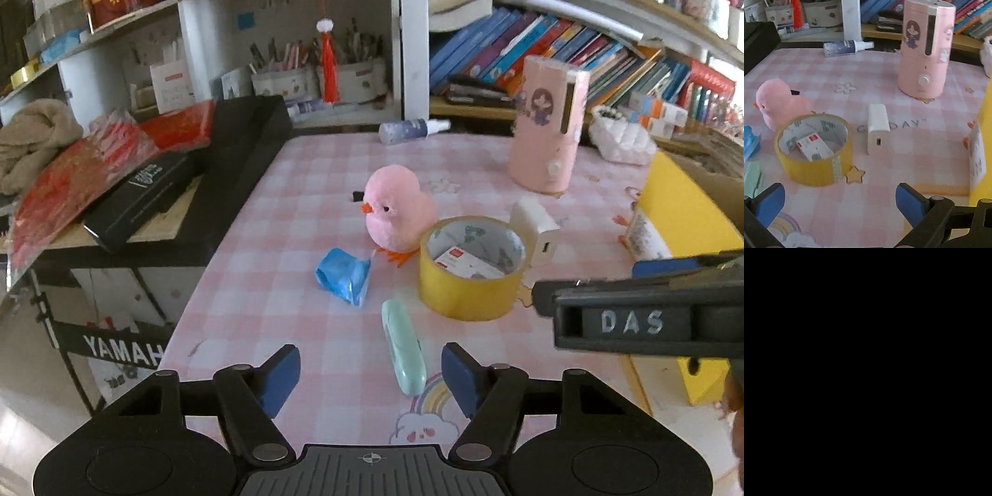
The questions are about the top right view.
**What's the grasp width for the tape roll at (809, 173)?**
8.4 centimeters

